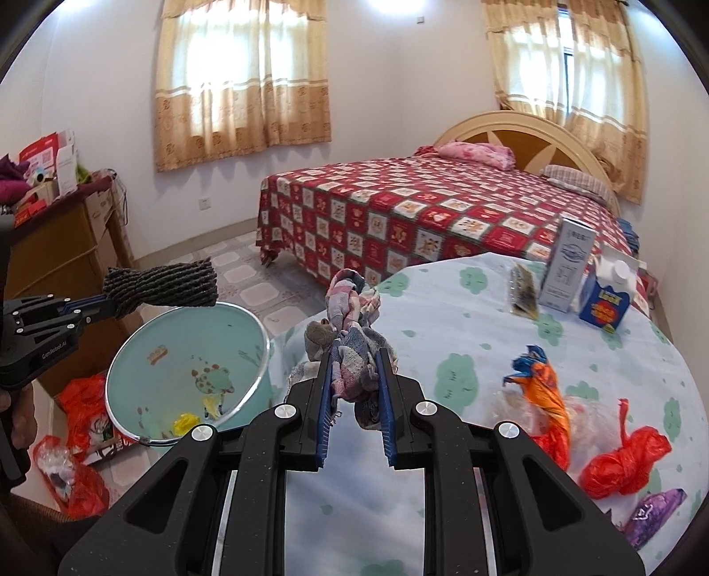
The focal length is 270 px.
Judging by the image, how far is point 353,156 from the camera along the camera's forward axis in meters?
2.577

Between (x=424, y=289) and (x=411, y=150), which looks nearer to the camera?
(x=424, y=289)

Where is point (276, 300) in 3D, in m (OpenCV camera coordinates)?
(-0.385, 0.049, 1.376)

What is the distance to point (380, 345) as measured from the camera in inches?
4.70

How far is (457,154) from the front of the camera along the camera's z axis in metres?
1.897

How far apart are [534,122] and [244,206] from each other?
2.615 metres

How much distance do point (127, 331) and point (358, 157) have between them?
2565mm

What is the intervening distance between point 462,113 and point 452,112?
0.118 meters

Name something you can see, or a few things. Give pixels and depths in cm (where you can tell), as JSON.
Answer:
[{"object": "bin", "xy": [134, 425], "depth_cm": 22.2}, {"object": "crumpled checked rag", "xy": [350, 328], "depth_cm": 12.2}, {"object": "purple wrapper", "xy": [656, 510]}, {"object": "dark packet", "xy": [523, 290], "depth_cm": 33.1}]

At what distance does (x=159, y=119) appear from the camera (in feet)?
4.088

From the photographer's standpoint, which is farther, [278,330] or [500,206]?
[278,330]

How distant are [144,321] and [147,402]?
1250 mm

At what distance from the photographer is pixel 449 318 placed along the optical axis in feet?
0.992

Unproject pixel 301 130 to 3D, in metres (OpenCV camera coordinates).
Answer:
(-0.432, -1.384, 2.051)

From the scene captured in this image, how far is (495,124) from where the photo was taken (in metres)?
1.896

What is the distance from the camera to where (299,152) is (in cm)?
219.1

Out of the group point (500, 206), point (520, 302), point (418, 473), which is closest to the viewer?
point (418, 473)

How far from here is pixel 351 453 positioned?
0.565 ft
